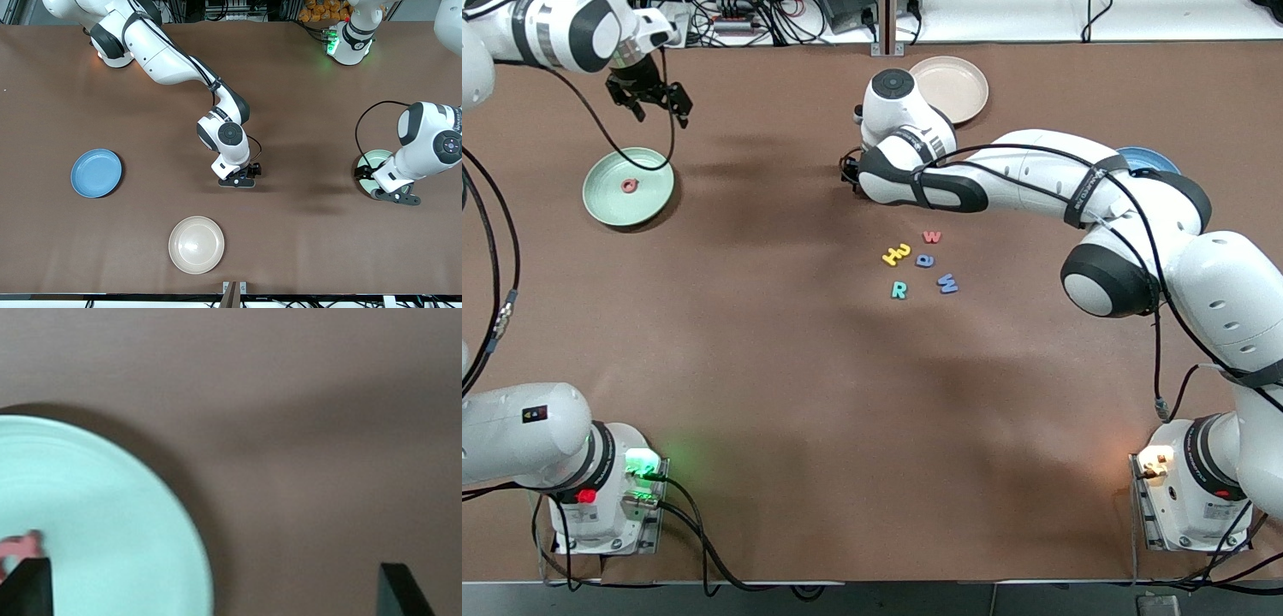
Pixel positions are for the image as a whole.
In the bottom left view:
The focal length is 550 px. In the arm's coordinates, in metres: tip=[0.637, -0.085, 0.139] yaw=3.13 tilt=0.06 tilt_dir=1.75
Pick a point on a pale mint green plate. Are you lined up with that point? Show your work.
Pale mint green plate: pixel (120, 562)
Spot straight below the gripper: (229, 456)
Offset right in the image ≈ -0.062 m
Offset up in the image ≈ -0.059 m
Image right, in the arm's axes = (cos(yaw), sin(yaw)) = (cos(3.13), sin(3.13)) = (-1.000, 0.012)
Image up, in the arm's axes = (-sin(yaw), cos(yaw)) = (-0.012, -1.000)
Move = offset right · image right + offset up · image up = -0.062 · (-1.000, 0.012) + (-0.059) · (-0.012, -1.000) = (0.063, 0.058) m
New position = tip + move = (0.637, -0.085) + (0.063, 0.058) = (0.700, -0.027) m
Length of the move = √(0.063² + 0.058²) = 0.086 m
Lined up (within 0.02 m)? 0.086 ≥ 0.02, so no
